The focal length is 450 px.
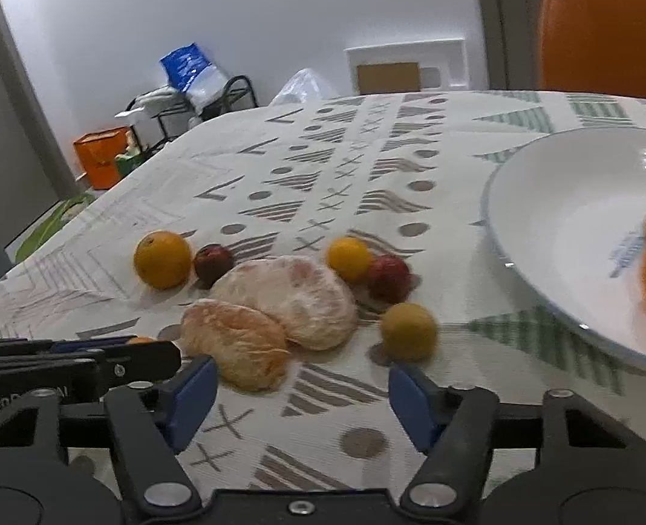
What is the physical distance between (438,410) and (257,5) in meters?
1.91

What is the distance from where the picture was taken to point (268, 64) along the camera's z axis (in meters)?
1.79

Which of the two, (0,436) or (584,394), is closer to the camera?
(0,436)

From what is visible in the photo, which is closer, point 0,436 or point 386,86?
point 0,436

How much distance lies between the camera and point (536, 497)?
0.05 metres

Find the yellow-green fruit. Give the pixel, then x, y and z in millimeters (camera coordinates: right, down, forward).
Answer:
(408, 332), at (37, 30, 191)

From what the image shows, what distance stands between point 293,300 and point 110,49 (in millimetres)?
2357

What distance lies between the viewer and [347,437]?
0.572 ft

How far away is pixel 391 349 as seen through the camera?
19.7cm

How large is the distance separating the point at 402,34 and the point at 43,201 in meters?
2.31

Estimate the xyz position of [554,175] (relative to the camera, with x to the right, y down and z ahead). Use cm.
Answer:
(14.3, -5.3, 24.9)

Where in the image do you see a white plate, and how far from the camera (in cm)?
(579, 221), 23.6 cm

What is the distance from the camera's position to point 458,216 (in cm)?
27.1

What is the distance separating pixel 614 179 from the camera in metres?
0.24

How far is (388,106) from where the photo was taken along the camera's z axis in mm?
459

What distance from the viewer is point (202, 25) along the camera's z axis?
5.793 ft

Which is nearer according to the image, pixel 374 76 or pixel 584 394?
pixel 584 394

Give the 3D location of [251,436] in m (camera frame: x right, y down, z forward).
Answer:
(-0.030, 0.075, 0.183)

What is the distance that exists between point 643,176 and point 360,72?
1.55 metres
